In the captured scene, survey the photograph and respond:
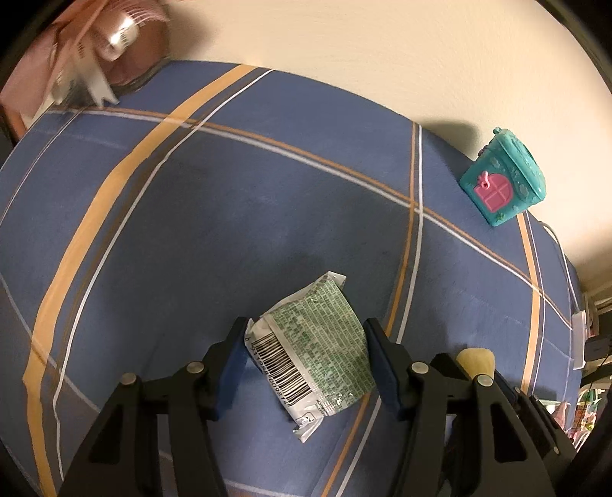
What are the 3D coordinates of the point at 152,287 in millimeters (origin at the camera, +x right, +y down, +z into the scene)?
(-89, 15, 116)

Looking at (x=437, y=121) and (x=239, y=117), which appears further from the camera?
(x=437, y=121)

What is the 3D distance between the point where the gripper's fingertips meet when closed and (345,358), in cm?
3.9

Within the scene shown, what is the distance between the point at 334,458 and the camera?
0.102 m

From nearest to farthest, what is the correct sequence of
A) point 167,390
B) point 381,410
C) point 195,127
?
point 167,390, point 381,410, point 195,127

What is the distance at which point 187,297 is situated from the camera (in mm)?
119

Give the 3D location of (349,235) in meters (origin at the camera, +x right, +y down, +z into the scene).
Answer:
(0.030, -0.018, 0.152)

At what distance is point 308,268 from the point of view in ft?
0.457

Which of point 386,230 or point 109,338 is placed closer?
point 109,338

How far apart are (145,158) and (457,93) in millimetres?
333

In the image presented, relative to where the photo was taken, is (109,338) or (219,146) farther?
(219,146)

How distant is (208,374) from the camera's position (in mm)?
71

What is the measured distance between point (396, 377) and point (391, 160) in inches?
7.28

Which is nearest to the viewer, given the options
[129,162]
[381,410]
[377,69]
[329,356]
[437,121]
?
[329,356]

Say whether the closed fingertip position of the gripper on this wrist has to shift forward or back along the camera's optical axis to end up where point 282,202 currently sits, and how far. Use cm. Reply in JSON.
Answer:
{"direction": "forward", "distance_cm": 2.0}

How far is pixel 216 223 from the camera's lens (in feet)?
0.450

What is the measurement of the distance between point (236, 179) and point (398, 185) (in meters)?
0.129

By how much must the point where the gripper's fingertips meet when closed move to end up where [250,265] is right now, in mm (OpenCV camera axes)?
(-31, -33, 2)

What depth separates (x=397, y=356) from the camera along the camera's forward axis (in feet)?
0.267

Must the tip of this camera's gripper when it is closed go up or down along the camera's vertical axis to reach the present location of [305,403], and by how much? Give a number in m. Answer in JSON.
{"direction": "down", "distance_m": 0.027}

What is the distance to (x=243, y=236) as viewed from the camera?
138 mm

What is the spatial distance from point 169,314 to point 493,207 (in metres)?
0.299

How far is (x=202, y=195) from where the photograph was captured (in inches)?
5.58

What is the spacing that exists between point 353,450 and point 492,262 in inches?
8.09

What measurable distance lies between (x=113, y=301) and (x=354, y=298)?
0.491 feet

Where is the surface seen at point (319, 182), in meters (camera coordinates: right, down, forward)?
(0.011, -0.057, 0.162)

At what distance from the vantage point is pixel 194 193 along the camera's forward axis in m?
0.141
